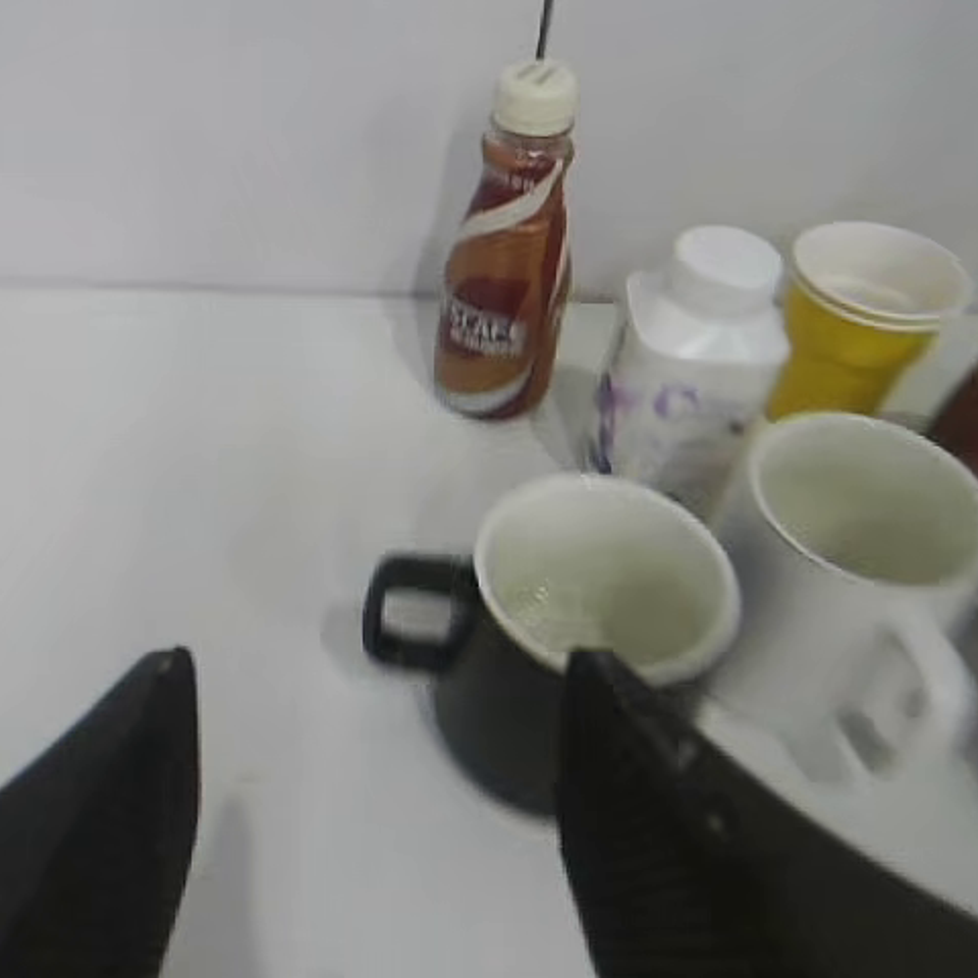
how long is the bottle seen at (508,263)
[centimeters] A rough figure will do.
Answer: 16
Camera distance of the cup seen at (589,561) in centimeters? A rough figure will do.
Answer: 36
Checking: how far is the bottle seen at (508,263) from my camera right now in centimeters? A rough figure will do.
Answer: 42
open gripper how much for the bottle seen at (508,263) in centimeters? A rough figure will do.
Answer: 5
